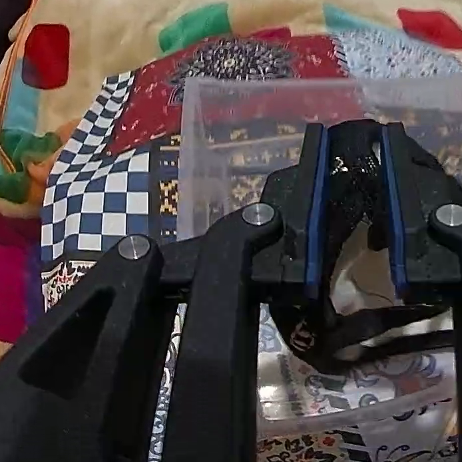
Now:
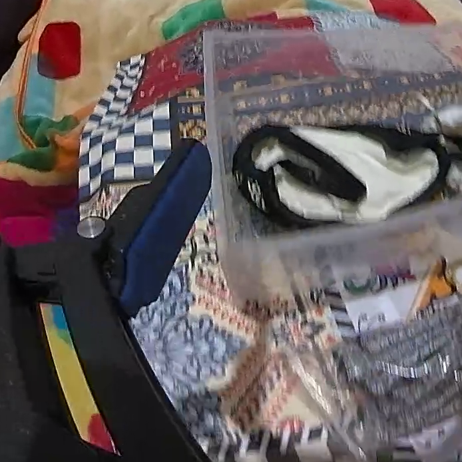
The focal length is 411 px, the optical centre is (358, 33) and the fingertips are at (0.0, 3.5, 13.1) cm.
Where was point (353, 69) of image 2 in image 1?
[380, 109]
